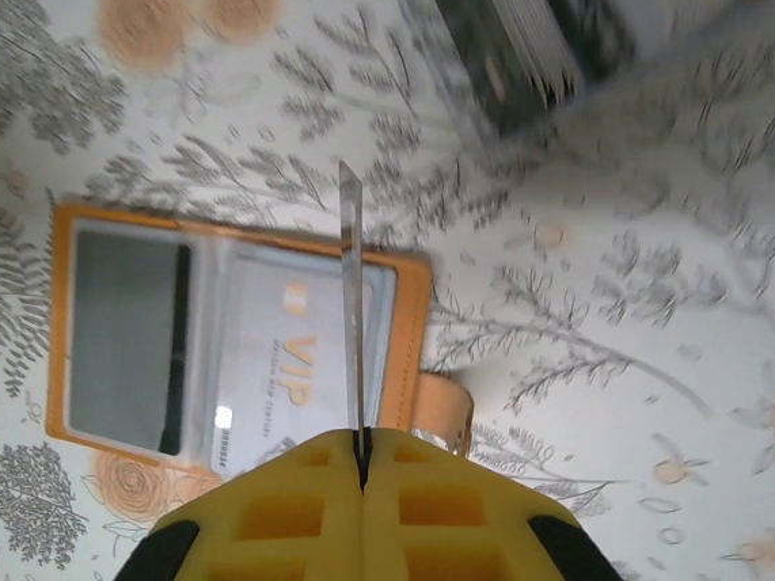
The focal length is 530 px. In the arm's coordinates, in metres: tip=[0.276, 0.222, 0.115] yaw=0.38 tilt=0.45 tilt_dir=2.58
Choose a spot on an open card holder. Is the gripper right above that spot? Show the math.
Open card holder: pixel (413, 337)
Where the gripper would land: (435, 331)
Error right in the image ≈ -0.007 m
Error up in the image ≈ -0.001 m
Image right, in the arm's axes = (cos(yaw), sin(yaw)) = (cos(0.38), sin(0.38)) = (0.929, 0.371)
Image up, in the arm's axes = (-sin(yaw), cos(yaw)) = (-0.371, 0.929)
Move = error right · image right + error up · image up = -0.007 · (0.929, 0.371) + (-0.001) · (-0.371, 0.929) = (-0.006, -0.004) m
Goal = tip + move = (0.276, 0.222) + (-0.006, -0.004) = (0.270, 0.218) m
Distance to move = √((-0.006)² + (-0.004)²) = 0.007 m
Lined up (within 0.02 m)? 0.007 < 0.02, so yes
